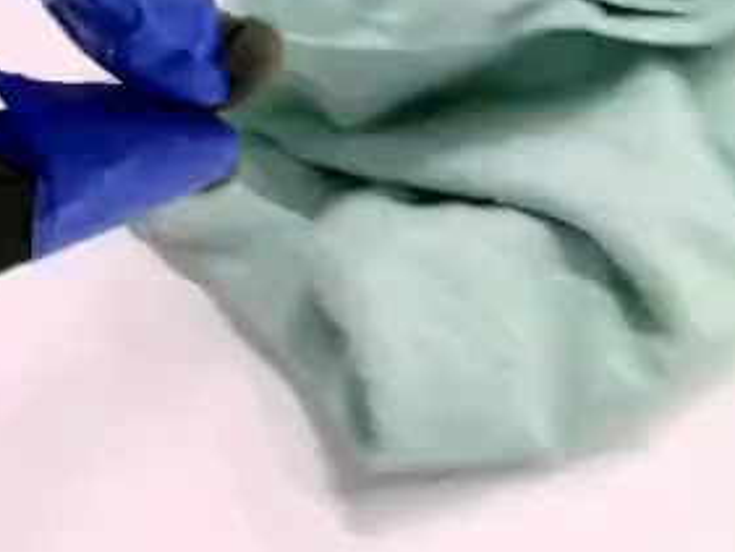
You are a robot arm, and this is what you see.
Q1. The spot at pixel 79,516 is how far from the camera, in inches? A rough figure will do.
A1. 7

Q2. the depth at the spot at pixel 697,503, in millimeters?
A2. 151

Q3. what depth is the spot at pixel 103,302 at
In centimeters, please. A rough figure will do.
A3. 19

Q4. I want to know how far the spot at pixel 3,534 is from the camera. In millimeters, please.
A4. 166

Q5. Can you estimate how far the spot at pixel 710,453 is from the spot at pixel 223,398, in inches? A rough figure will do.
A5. 3

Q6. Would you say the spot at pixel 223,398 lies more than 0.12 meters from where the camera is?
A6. yes

